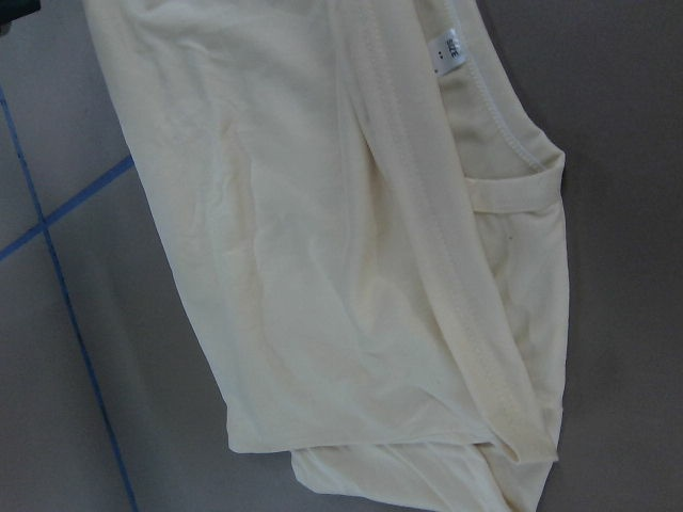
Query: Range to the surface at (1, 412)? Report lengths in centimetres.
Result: 63.3cm
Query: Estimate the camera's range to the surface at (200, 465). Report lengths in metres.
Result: 0.436m
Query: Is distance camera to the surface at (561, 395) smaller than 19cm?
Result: no
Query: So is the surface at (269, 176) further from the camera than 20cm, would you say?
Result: yes
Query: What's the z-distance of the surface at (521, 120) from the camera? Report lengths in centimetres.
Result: 25.3cm
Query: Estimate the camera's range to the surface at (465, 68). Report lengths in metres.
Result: 0.265m
